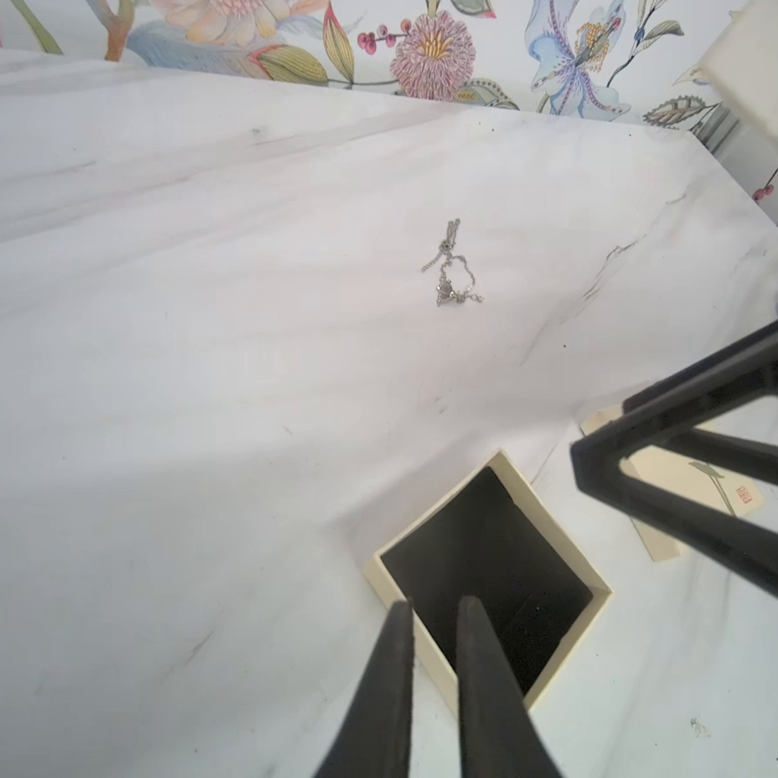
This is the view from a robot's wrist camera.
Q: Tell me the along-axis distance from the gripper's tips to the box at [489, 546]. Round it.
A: roughly 9 centimetres
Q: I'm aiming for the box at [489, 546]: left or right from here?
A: right
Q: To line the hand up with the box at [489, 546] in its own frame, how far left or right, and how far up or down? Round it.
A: right: 2 centimetres, down: 7 centimetres
